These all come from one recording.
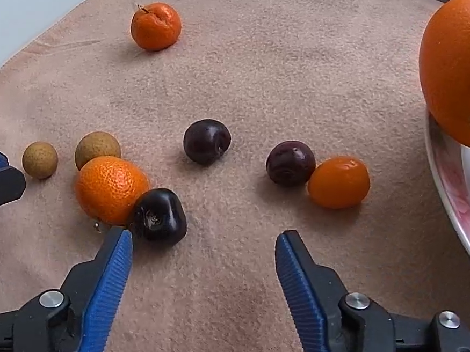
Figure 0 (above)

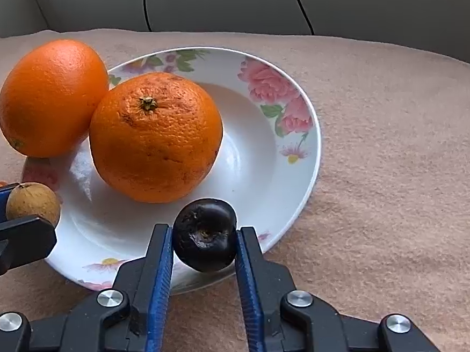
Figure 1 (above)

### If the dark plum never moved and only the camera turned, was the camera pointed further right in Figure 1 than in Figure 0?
Yes

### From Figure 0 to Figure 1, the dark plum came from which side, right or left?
Right

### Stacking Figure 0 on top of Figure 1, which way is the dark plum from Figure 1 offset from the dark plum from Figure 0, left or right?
Left

